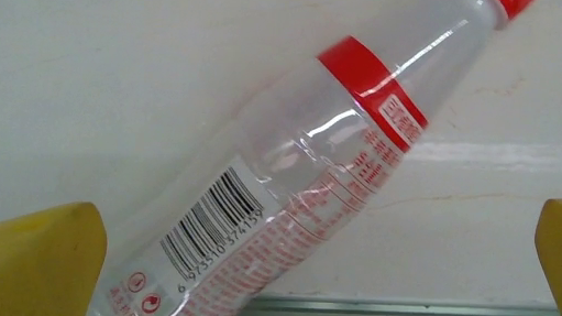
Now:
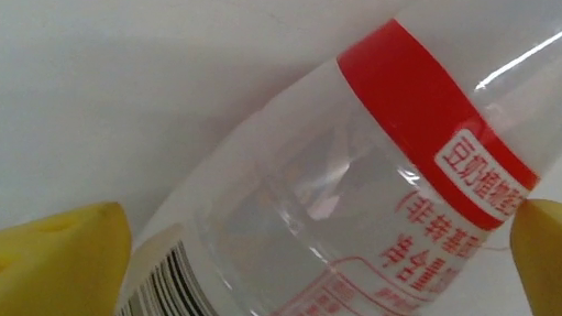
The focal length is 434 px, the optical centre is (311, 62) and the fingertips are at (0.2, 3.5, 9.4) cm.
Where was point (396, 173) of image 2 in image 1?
[358, 116]
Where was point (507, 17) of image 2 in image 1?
[410, 34]
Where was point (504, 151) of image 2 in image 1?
[411, 106]
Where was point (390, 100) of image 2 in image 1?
[351, 77]
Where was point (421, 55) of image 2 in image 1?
[366, 53]
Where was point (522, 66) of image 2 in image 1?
[422, 59]
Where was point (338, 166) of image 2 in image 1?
[324, 113]
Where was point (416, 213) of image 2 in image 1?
[368, 138]
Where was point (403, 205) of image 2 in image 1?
[362, 134]
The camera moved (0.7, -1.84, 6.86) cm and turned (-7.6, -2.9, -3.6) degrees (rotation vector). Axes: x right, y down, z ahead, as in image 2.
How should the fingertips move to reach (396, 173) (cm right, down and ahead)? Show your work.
In image 1: (358, 116)
Lens distortion: small
Without the rotation = (358, 116) rotated by (7.6, 2.9, 3.6) degrees = (378, 62)
Shift in y = 62 - 173 = -111 px
Pixels from centre = 62 - 62 = 0 px
Depth = (focal length · move down - pixels from centre · move ahead) / shift = (434 · (-1.84) - 0 · 6.86) / (-111) = (-798.56 - 0) / (-111) = -798.56 / (-111) = 7.2 cm
Right of the camera = (x - centre x) · depth / focal length = (396 - 311) · 7.2 / 434 = 1.4 cm
Down from the camera = (y - centre y) · depth / focal length = (173 - 62) · 7.2 / 434 = 1.8 cm
Offset = (right, down, depth) - fingertips = (1.4, 1.8, 7.2) - (0.2, 3.5, 9.4) = (1.2, -1.7, -2.2) cm
Would closing now pinch that exact spot? no
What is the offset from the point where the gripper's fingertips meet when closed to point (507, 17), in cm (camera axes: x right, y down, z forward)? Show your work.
In image 1: (410, 34)
Lens distortion: small
Without the rotation = (410, 34) rotated by (7.6, 2.9, 3.6) degrees = (439, -18)
Shift in x = 439 - 507 = -68 px
Pixels from centre = 439 - 311 = 128 px
Depth = (focal length · move right - pixels from centre · move ahead) / shift = (434 · 0.7 - 128 · 6.86) / (-68) = (303.8 - 878.08) / (-68) = -574.28 / (-68) = 8.4 cm
Right of the camera = (x - centre x) · depth / focal length = (507 - 311) · 8.4 / 434 = 3.8 cm
Down from the camera = (y - centre y) · depth / focal length = (17 - 62) · 8.4 / 434 = -0.9 cm
Offset = (right, down, depth) - fingertips = (3.8, -0.9, 8.4) - (0.2, 3.5, 9.4) = (3.6, -4.4, -1.0) cm
Would closing now pinch that exact spot? no
